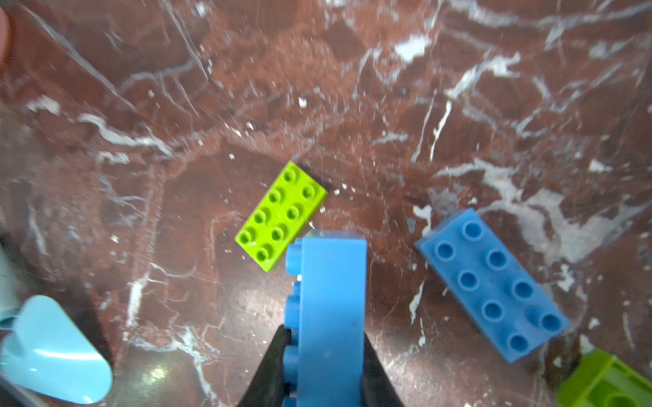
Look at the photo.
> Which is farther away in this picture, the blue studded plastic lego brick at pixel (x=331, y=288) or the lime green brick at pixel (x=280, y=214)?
the lime green brick
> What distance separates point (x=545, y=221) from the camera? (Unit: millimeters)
125 millimeters
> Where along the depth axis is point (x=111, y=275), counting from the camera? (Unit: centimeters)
19.3 centimeters
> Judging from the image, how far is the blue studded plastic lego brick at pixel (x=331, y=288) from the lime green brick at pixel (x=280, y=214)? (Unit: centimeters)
9.0 centimeters
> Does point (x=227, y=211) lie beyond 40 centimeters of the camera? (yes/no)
no
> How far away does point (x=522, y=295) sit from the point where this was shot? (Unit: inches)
4.2 inches
